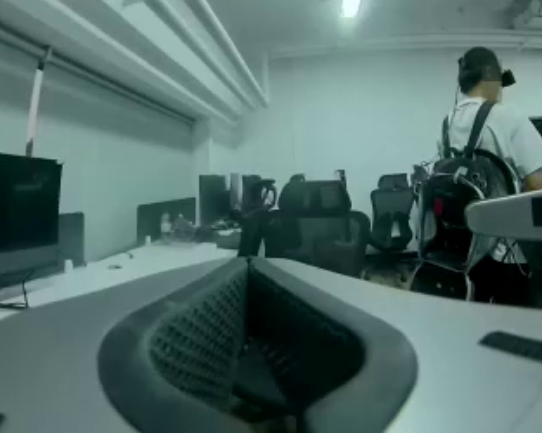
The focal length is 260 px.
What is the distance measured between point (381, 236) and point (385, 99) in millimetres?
1736

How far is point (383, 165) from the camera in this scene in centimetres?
312.1

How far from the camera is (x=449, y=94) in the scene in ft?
9.34

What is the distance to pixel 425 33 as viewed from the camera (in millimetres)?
2681

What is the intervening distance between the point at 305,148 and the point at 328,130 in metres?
0.36

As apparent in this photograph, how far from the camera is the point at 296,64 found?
3138mm

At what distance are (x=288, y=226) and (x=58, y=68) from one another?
4.788 ft

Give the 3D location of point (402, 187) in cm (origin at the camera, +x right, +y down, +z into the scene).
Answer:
(129.9, -22.8, 250.3)

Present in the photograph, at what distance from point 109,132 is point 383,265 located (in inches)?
106.81

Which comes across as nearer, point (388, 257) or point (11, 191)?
point (11, 191)

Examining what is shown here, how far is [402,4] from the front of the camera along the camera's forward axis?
90.31 inches

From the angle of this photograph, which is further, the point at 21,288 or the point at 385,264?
the point at 385,264

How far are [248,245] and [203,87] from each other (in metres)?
1.66

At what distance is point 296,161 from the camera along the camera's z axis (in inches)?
130.12

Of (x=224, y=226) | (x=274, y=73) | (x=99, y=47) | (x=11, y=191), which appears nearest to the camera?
(x=11, y=191)

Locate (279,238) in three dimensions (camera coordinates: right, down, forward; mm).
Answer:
(41, 103, 1278)

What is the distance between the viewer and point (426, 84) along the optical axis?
9.452 feet

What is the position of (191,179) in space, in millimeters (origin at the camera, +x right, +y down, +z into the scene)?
(-840, -369, 2697)

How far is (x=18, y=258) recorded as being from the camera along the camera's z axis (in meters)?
0.64

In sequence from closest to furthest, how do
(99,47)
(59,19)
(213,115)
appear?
(59,19)
(99,47)
(213,115)

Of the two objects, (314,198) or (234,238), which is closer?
(314,198)

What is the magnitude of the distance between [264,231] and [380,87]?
2804 mm

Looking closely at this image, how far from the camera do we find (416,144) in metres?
3.01
